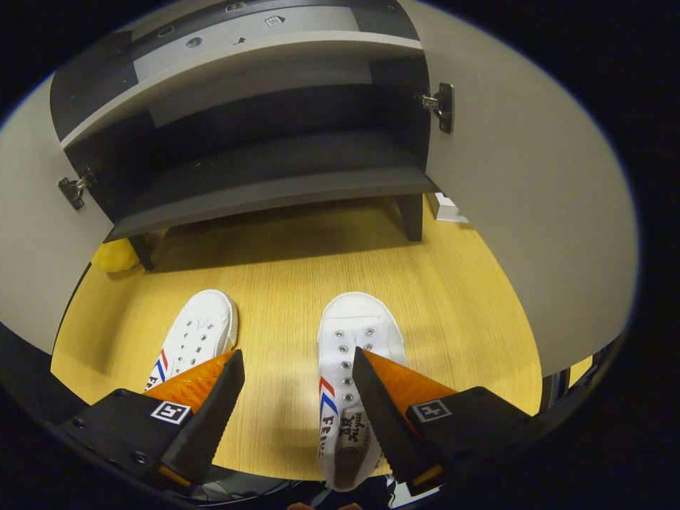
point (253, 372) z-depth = 192 millimetres
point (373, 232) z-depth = 339 millimetres
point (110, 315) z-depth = 223 millimetres
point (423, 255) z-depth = 308 millimetres
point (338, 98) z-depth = 327 millimetres
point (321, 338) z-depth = 194 millimetres
